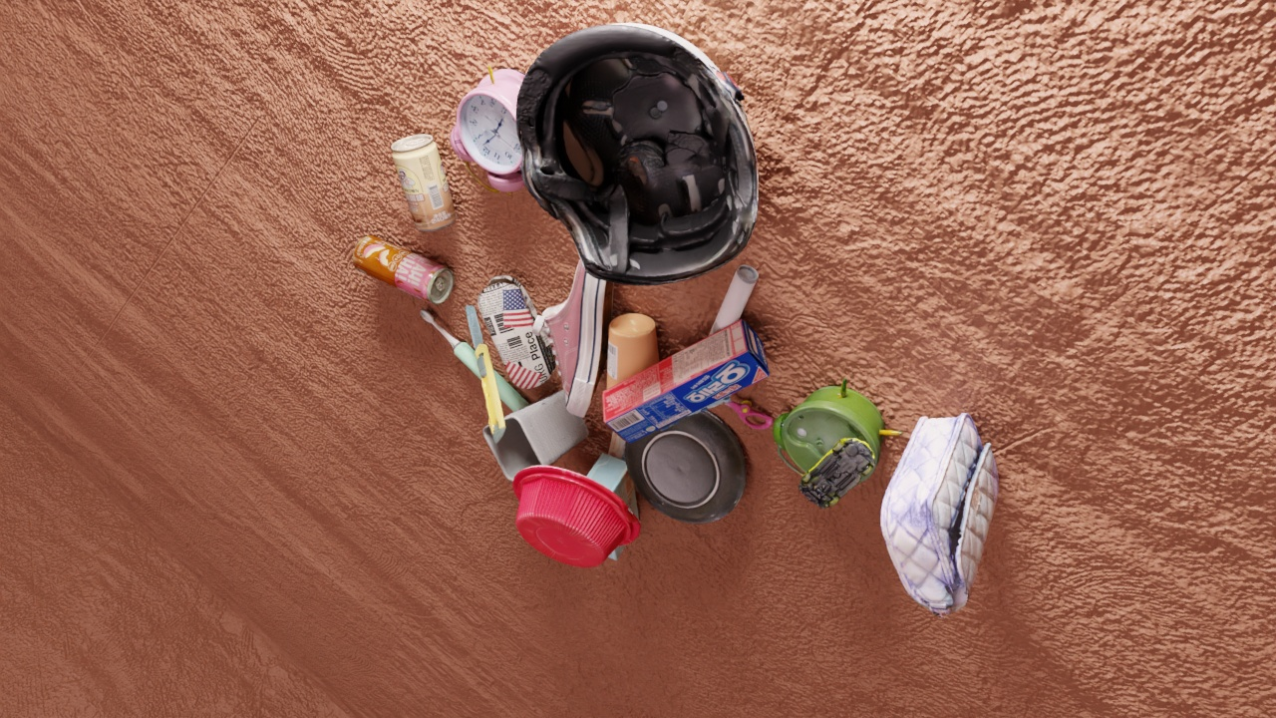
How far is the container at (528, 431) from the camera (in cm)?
132.2
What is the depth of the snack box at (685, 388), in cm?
110.1
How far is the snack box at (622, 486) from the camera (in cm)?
135.1
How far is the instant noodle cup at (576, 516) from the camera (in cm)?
127.2
